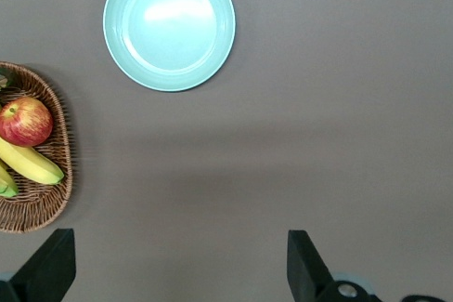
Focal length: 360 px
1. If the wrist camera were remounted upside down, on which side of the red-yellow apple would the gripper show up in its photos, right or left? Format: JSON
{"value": "left"}
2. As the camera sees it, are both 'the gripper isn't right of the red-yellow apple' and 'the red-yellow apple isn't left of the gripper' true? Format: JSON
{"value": "no"}
